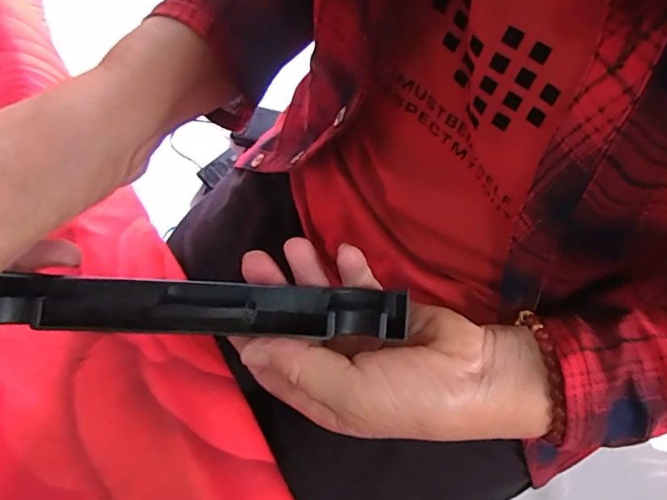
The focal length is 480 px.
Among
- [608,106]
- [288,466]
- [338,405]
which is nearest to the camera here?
[608,106]

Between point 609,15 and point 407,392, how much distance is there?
0.551 feet

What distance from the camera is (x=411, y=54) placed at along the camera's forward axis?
9.26 inches

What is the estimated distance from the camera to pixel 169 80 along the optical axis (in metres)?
0.266

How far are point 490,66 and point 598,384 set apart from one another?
0.154 meters

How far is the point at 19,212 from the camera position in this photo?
0.741 ft

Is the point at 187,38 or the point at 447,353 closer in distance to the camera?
the point at 447,353

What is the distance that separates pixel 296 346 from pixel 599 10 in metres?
0.186

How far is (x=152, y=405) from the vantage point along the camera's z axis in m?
0.334

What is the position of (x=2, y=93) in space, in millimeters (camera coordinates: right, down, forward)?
(-256, -126, 445)

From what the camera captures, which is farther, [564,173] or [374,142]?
[374,142]

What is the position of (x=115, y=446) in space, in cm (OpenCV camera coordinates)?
(-12.8, 12.0, 32.9)

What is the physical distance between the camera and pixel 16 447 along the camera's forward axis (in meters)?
0.336

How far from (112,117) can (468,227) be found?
18.4 centimetres

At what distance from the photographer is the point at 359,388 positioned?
22.0 centimetres

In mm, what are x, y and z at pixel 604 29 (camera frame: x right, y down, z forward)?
(90, -74, 146)

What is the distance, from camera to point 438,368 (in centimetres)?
22.3

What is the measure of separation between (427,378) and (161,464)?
190mm

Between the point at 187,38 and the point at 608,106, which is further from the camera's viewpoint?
the point at 187,38

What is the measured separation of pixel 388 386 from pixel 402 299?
0.055 meters

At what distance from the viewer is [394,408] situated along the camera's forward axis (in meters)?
0.217

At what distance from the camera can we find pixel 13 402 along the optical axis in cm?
34.4

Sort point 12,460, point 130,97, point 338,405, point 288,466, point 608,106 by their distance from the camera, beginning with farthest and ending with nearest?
point 288,466, point 12,460, point 130,97, point 338,405, point 608,106
